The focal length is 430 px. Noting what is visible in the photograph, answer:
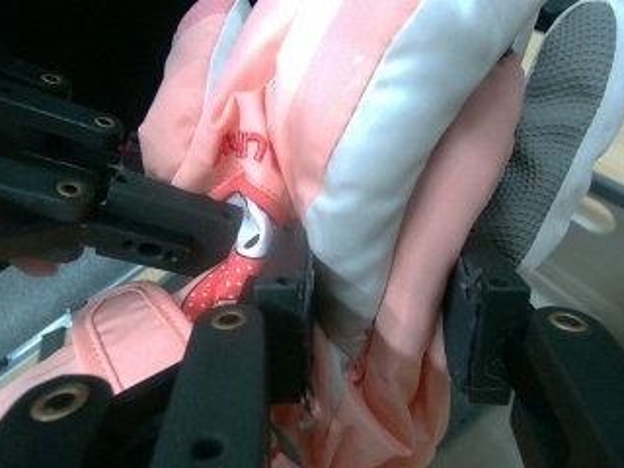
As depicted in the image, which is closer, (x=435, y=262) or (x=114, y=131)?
(x=435, y=262)

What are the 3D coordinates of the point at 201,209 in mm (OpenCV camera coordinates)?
(-24, -5, 93)

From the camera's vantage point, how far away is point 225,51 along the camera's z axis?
0.10 meters

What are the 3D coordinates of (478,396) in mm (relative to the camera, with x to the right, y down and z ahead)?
(31, 30, 76)

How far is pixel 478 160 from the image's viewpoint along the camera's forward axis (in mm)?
77

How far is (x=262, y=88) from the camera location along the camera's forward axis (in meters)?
0.09

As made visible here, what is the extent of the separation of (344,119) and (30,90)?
0.08 m

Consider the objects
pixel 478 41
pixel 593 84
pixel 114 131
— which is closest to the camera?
pixel 478 41

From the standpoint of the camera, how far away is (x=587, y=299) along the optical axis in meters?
0.24

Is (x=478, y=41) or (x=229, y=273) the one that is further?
(x=229, y=273)

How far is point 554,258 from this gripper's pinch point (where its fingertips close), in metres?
0.20

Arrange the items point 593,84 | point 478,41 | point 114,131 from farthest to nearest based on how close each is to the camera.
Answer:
point 114,131 > point 593,84 > point 478,41

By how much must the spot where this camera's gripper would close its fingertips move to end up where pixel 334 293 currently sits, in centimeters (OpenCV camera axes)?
(-0.9, 0.6, -2.6)

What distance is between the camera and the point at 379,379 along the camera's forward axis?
8.8 cm

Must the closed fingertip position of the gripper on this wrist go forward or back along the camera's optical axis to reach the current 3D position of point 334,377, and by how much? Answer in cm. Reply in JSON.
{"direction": "back", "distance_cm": 2.7}

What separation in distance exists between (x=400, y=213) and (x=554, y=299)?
21.5 cm

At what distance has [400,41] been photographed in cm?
6.5

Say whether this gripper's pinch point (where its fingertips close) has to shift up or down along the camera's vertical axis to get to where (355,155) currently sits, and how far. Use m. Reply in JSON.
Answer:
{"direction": "up", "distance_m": 0.020}

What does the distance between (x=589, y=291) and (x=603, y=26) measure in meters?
0.20

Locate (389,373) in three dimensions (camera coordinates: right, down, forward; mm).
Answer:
(16, 29, 86)

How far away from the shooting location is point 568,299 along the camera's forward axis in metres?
0.24

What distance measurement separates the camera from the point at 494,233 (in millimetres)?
94

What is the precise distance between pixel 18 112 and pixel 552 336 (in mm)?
118

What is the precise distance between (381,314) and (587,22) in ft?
0.25

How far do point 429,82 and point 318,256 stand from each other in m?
0.04

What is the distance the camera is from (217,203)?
0.318ft

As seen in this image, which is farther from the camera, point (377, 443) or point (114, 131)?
point (114, 131)
